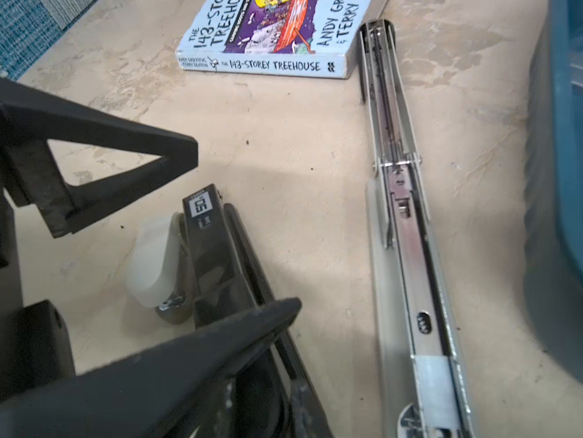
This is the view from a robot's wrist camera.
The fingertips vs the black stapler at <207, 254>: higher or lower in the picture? The fingertips are lower in the picture.
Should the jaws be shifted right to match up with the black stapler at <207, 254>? no
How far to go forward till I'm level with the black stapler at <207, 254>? Something like 67 mm.
